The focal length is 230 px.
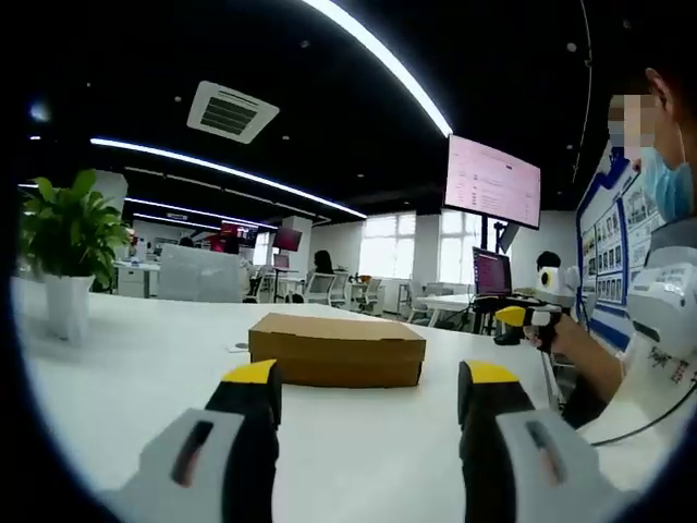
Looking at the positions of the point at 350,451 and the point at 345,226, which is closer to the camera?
the point at 350,451

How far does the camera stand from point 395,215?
5735 millimetres

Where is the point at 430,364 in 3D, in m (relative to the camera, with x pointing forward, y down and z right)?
(0.486, 0.234, 0.153)

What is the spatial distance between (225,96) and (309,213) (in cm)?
412.6

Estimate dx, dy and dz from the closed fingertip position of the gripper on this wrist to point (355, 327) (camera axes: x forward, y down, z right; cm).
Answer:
(31.2, 7.2, -1.6)

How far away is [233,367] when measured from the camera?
13.60 inches

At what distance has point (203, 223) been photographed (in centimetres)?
490.0

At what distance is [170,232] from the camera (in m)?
4.27

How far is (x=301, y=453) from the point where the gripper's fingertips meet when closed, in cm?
17.2

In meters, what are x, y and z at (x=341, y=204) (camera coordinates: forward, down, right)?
(5.282, -1.419, -0.562)

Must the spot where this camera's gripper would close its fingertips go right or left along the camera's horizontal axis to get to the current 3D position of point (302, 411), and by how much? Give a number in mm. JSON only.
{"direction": "left", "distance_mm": 85}

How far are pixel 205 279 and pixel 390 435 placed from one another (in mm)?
1080

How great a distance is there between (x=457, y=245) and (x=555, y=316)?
491.6 centimetres

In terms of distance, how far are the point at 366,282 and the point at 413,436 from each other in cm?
476.7

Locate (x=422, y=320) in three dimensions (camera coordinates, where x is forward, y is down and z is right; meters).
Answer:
(2.775, 0.712, 0.716)

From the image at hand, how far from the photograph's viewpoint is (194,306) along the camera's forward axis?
726 mm

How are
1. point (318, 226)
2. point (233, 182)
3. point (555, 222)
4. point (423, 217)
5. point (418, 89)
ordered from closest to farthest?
point (418, 89)
point (555, 222)
point (233, 182)
point (423, 217)
point (318, 226)

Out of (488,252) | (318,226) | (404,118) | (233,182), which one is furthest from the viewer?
(318,226)

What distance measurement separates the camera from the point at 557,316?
26.9cm

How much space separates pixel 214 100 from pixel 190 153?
5.344 feet

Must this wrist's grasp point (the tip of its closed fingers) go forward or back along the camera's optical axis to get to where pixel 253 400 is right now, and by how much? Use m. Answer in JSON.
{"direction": "back", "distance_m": 0.053}

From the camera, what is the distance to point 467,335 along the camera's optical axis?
78.5 cm

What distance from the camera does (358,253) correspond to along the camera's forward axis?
18.876 ft

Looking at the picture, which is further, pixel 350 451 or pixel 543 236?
pixel 543 236

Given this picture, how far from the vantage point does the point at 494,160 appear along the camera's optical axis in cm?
91.8

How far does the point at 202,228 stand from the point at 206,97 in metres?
4.49
